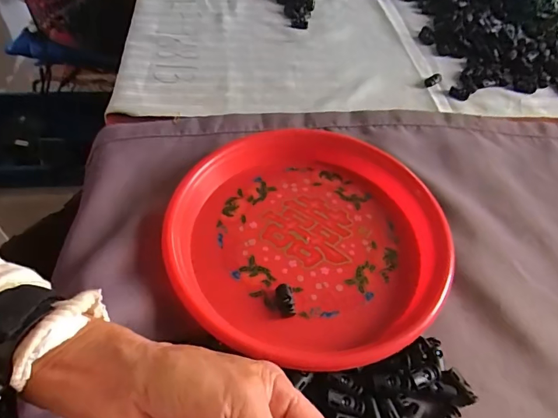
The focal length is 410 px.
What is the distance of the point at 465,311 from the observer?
0.36 meters

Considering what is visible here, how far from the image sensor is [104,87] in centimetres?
98.7

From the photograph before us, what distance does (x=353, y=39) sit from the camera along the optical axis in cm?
64.4

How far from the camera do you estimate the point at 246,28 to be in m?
0.65

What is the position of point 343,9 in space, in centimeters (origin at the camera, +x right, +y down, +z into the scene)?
(11.0, -33.8, 70.1)

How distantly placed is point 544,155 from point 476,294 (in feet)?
0.78

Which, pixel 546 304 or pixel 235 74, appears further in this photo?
pixel 235 74

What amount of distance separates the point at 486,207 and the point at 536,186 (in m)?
0.08

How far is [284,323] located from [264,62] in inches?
15.50

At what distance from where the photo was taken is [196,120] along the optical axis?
0.50 metres

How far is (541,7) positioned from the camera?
2.357ft

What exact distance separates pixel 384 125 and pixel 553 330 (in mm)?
277

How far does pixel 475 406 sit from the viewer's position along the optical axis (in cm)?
31.5

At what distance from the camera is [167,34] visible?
2.093 ft

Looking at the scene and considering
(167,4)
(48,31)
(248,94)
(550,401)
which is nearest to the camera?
(550,401)

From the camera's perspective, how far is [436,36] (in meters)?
0.65

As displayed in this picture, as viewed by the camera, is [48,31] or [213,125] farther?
[48,31]

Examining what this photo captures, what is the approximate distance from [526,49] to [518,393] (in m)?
0.53

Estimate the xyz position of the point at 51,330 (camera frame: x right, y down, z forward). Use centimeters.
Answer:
(-11.9, 6.4, 21.7)

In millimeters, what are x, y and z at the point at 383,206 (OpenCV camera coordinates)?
(110, -3, 434)

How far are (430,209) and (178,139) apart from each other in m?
0.29

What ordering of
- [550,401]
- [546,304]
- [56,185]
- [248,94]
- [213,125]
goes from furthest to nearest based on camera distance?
[56,185] > [248,94] > [213,125] > [546,304] > [550,401]

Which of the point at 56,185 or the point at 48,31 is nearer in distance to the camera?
the point at 56,185
